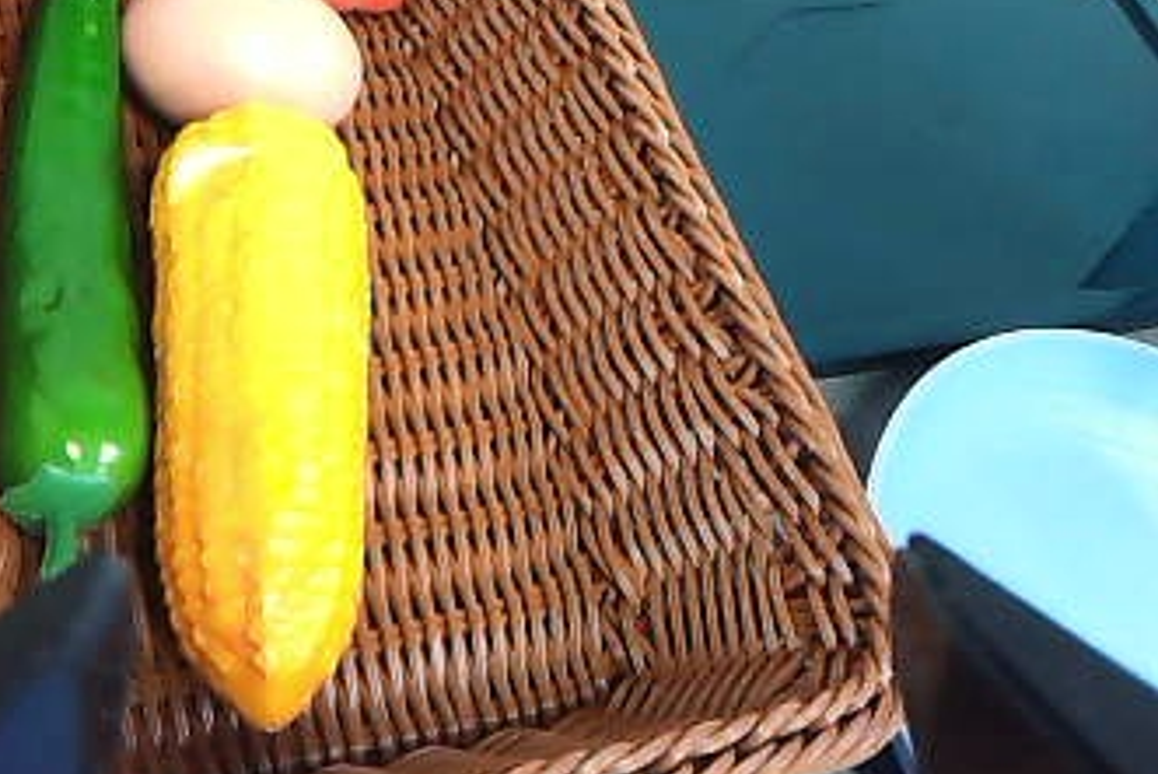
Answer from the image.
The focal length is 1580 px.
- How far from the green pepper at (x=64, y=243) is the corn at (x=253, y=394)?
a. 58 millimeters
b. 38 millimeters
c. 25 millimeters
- a
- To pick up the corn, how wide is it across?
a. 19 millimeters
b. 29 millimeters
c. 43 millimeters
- c
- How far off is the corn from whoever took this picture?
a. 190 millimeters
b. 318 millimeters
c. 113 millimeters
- b
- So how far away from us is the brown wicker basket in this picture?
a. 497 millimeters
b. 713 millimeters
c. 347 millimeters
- c
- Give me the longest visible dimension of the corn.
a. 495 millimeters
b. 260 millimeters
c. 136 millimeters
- c
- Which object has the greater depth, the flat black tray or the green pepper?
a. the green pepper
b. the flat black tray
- b
